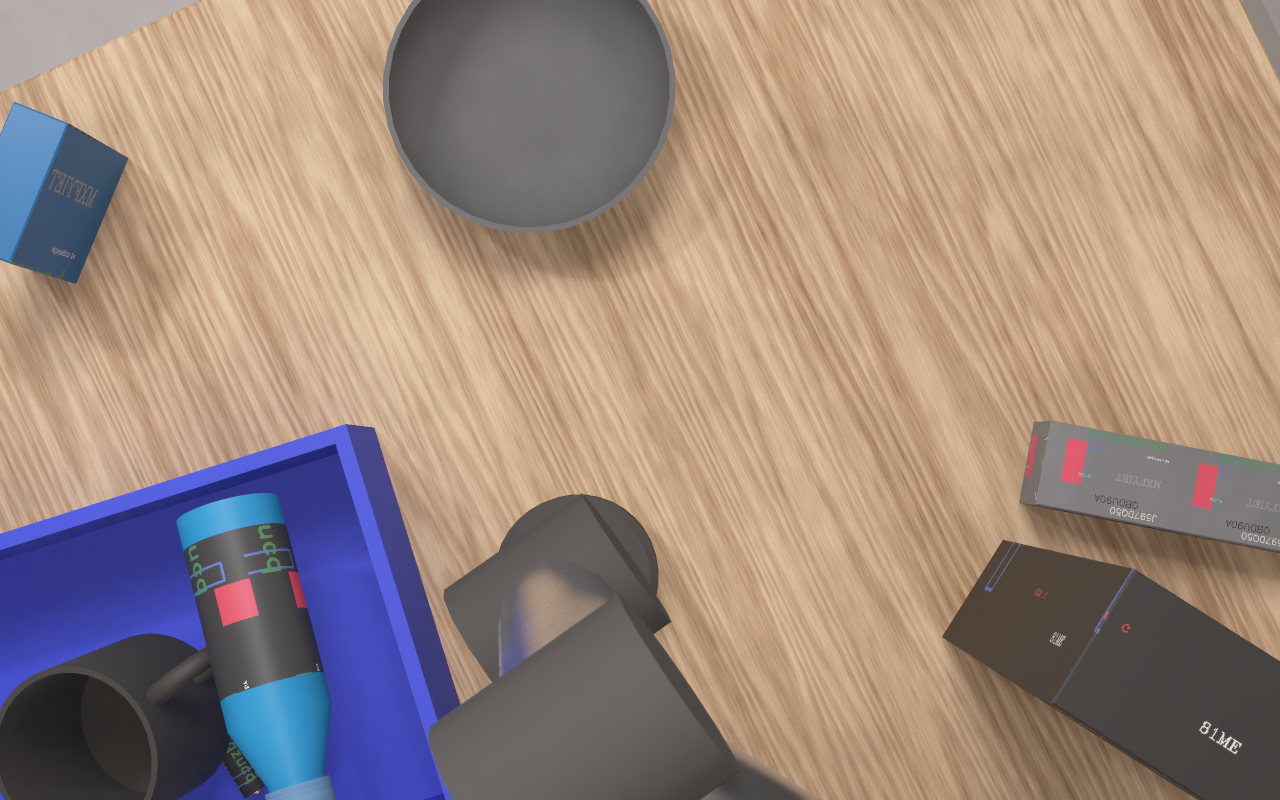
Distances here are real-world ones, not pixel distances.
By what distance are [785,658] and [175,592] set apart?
321 millimetres

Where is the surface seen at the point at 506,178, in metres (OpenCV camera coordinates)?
(-0.070, -0.116, 0.805)

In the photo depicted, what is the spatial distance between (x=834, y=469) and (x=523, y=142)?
9.35 inches

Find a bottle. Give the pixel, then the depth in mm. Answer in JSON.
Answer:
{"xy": [260, 641], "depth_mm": 691}

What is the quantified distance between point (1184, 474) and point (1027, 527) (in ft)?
0.274

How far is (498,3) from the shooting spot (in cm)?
80.0

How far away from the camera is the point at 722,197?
80.9 cm

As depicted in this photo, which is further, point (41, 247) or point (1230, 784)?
point (41, 247)

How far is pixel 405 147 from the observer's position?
0.775m

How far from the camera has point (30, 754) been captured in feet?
2.451

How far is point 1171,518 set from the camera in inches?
30.07

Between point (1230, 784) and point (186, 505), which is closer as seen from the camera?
point (1230, 784)

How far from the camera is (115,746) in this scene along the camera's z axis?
789mm

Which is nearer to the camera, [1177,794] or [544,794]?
[544,794]

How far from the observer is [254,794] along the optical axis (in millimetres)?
786

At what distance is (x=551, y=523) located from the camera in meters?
0.609

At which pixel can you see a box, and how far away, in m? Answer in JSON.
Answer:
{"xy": [52, 192], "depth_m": 0.740}

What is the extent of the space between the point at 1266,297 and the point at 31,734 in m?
0.666

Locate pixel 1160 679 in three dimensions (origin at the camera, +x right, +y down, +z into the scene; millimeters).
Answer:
(197, 106, 578)
